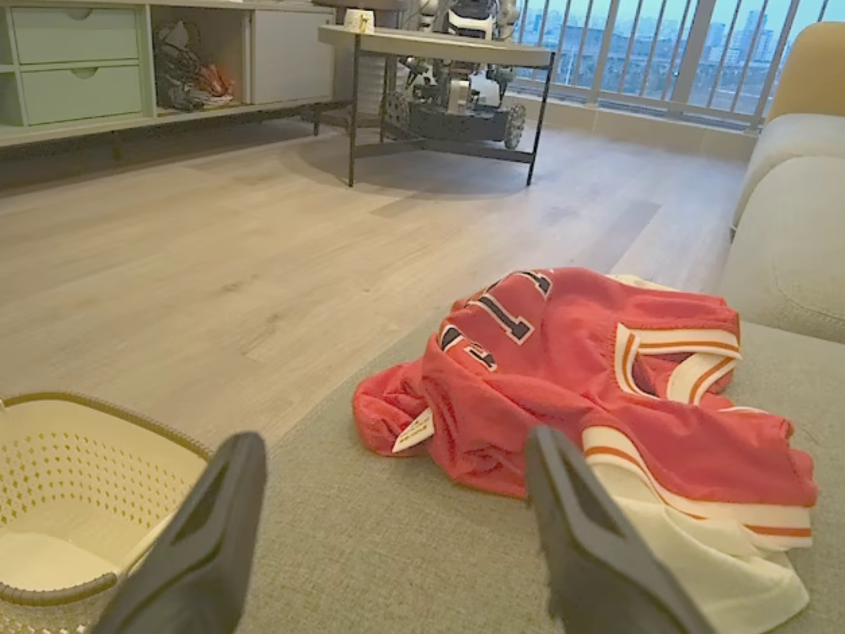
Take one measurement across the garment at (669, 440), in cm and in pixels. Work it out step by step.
True span ≈ 18.8 cm
Endpoints: (444, 319), (807, 515)
Span in pixels = √((807 - 444)² + (515 - 319)²) = 413 px
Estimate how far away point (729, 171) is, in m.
3.148
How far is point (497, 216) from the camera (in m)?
2.105
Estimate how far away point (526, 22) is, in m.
3.989
